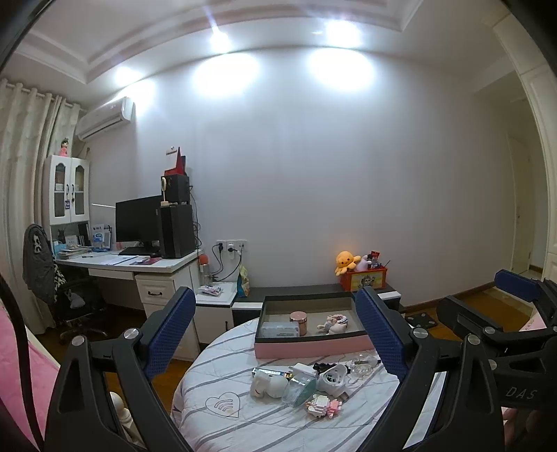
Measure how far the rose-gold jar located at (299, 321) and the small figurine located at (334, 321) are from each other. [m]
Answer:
0.09 m
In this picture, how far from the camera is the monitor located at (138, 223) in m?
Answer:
1.49 m
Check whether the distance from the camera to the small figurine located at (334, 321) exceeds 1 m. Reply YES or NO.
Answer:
NO
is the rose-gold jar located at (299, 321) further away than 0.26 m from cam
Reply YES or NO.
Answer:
YES
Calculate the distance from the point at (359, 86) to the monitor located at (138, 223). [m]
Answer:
2.21 m
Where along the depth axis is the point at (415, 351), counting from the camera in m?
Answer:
0.06 m
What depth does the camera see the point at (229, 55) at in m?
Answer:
1.49 m
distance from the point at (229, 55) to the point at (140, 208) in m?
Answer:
1.60 m
